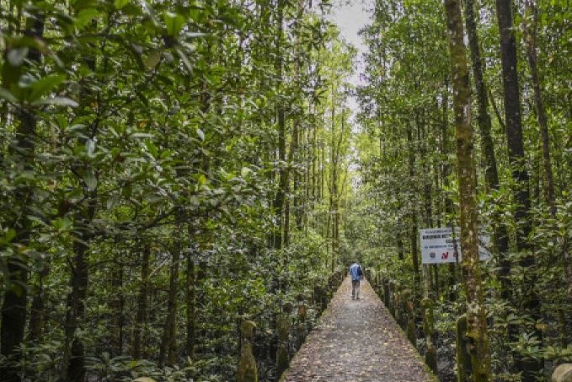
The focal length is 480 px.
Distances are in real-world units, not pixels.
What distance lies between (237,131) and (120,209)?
7.28 ft

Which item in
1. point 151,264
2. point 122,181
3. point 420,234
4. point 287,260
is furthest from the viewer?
point 287,260

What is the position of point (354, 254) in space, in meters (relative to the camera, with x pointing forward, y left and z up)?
(49.13, -7.26, -6.49)

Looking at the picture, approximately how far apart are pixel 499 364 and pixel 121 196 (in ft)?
27.4

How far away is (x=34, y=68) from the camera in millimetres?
3062

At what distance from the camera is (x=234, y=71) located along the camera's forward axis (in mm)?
5996

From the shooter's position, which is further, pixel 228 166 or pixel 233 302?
pixel 233 302

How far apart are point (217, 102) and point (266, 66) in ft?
5.66

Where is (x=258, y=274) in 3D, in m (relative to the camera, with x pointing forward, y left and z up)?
(9.27, 0.47, -1.57)

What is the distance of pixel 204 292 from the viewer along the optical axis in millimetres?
8670

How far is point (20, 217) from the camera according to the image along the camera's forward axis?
3501 mm

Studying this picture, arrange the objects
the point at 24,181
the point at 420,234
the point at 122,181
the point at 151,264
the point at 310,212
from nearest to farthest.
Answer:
the point at 24,181 → the point at 122,181 → the point at 151,264 → the point at 420,234 → the point at 310,212

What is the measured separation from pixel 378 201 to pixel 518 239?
11.4 m

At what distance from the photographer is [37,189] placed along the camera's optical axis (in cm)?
346

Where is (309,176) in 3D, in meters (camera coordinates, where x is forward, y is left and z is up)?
(26.98, -1.46, 0.83)

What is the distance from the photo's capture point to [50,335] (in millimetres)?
6953

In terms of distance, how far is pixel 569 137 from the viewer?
5.44 meters

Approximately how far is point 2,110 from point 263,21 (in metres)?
4.49

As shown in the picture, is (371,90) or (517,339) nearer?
(517,339)

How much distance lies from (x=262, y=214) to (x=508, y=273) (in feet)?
16.1

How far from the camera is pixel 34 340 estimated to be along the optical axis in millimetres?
5993

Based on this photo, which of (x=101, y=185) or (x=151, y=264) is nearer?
(x=101, y=185)

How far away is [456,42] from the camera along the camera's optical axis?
21.0 feet
